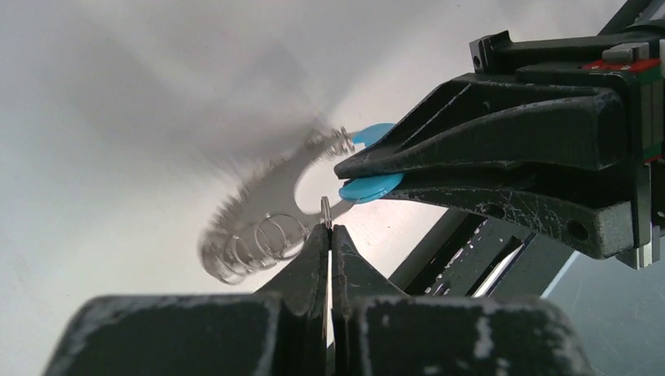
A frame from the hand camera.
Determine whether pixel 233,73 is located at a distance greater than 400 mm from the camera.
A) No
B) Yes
A) No
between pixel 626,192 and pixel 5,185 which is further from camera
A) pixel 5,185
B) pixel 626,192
A) pixel 5,185
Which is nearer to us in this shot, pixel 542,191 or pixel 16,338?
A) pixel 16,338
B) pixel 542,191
B) pixel 542,191
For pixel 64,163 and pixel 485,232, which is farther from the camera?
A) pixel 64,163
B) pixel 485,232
B) pixel 485,232
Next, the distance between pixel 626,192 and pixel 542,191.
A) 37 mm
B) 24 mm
B) 24 mm
